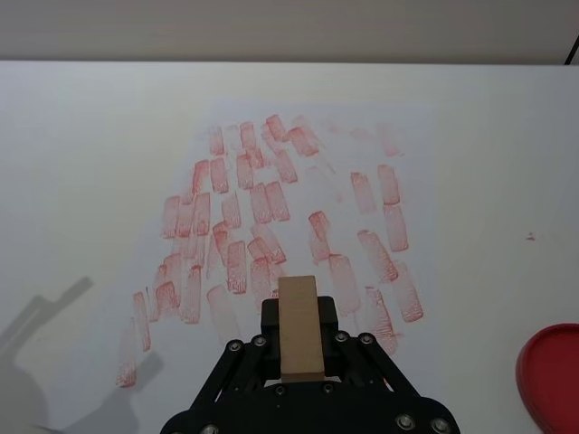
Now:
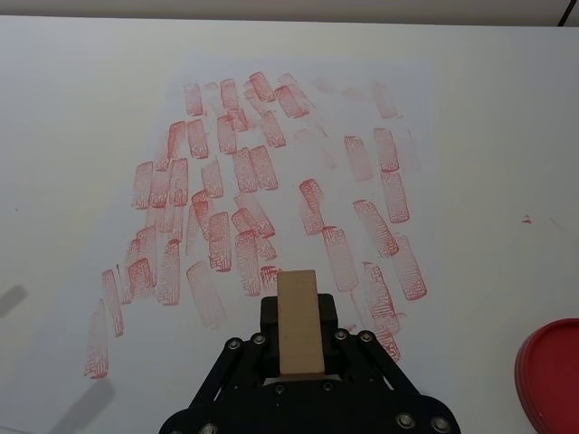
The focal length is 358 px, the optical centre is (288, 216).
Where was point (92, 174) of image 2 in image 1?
[127, 207]
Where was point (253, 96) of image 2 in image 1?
[269, 137]
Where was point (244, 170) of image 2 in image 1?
[260, 203]
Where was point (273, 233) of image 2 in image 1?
[284, 260]
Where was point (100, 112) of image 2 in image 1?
[135, 152]
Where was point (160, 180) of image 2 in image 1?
[185, 212]
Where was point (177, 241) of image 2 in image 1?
[199, 267]
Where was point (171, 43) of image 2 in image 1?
[198, 91]
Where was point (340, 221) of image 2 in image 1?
[345, 250]
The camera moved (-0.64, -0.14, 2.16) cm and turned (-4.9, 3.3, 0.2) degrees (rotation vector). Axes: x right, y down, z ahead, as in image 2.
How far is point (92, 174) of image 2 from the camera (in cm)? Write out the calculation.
Same point in image 1: (127, 207)
Lens distortion: small
Corrected for the turn = (127, 207) rotated by (4.9, -3.3, -0.2) degrees = (100, 176)
Parallax in x = 100 − 92 = 8 px, too small to triangulate
Estimated depth ≈ 21.7 cm
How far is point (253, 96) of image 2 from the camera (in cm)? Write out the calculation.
Same point in image 1: (269, 137)
Lens distortion: small
Corrected for the turn = (269, 137) rotated by (4.9, -3.3, -0.2) degrees = (247, 104)
Parallax in y = 104 − 96 = 8 px, too small to triangulate
Estimated depth ≈ 23.7 cm
